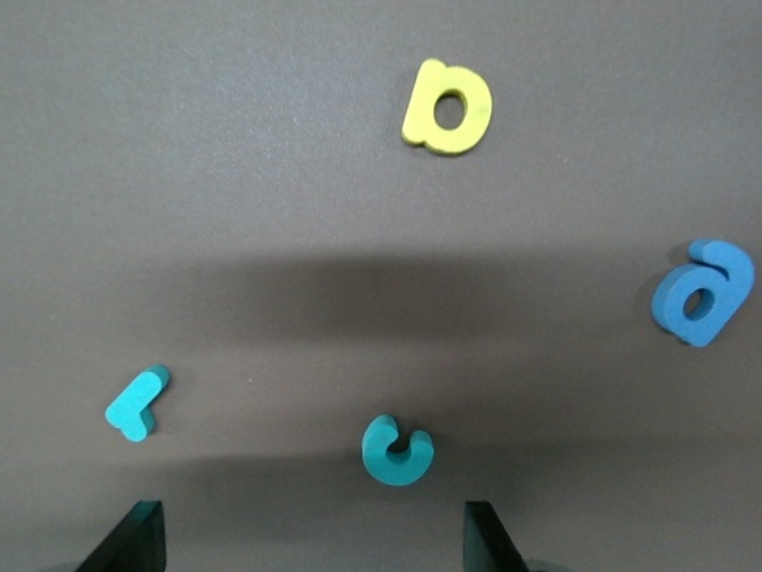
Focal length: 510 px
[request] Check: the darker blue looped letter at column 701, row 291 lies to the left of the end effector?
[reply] no
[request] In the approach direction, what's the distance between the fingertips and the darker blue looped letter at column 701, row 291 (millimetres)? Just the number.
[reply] 14
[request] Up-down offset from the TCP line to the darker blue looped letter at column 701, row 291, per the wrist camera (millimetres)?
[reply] 71 up
